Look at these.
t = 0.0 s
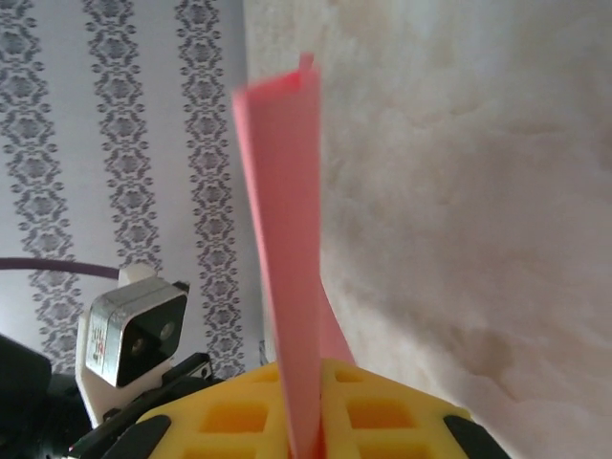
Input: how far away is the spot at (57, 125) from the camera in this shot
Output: roughly 57.9 centimeters
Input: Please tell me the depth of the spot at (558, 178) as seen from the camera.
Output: roughly 13.5 centimeters
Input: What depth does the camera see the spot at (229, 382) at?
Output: roughly 7.7 centimeters
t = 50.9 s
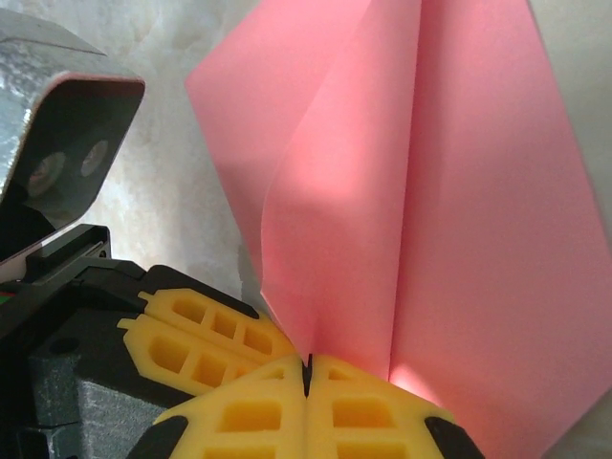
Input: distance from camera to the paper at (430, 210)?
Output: roughly 8.5 centimeters
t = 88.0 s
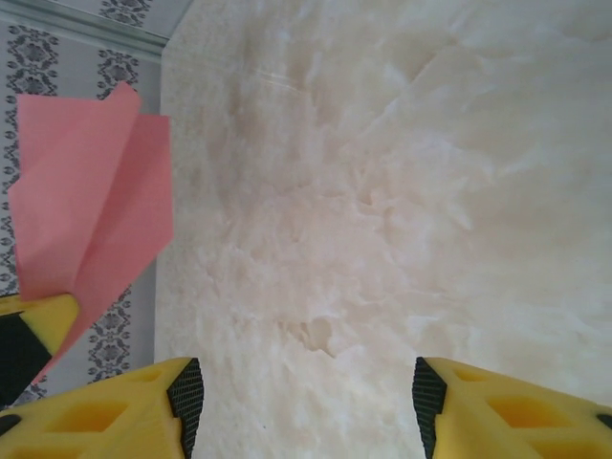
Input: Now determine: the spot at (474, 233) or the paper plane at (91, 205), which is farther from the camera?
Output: the paper plane at (91, 205)
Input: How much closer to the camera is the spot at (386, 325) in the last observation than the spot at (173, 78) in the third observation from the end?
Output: 39.8 centimeters
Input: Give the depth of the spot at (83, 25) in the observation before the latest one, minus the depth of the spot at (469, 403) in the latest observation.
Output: 14.6 centimeters
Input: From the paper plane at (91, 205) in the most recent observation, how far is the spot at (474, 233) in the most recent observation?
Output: roughly 23.9 centimeters
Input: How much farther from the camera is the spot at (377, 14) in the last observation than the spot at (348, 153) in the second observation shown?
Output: 14.2 centimeters
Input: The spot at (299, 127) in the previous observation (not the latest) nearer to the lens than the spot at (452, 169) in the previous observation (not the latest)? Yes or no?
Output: no
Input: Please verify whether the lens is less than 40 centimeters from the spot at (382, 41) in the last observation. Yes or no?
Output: yes
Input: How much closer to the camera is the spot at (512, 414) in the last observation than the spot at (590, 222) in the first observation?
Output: 5.4 centimeters
